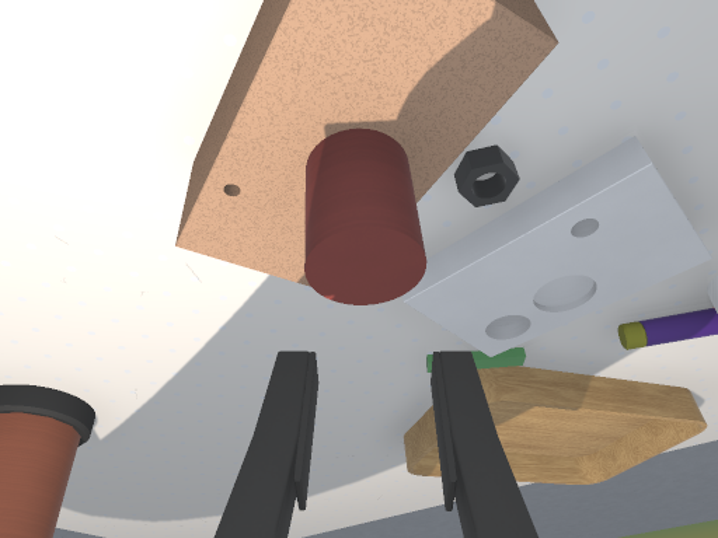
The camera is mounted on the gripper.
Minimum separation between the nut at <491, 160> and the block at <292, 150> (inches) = 1.5
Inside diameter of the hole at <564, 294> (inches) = 1.5
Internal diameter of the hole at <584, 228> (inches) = 0.6
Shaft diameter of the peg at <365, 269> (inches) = 1.5
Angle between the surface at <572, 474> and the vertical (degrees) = 0
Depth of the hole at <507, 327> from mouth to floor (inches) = 0.4
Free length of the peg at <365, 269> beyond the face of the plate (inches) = 1.8
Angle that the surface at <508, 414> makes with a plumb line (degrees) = 90
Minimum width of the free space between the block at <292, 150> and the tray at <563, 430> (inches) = 8.1
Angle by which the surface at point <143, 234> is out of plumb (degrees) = 90
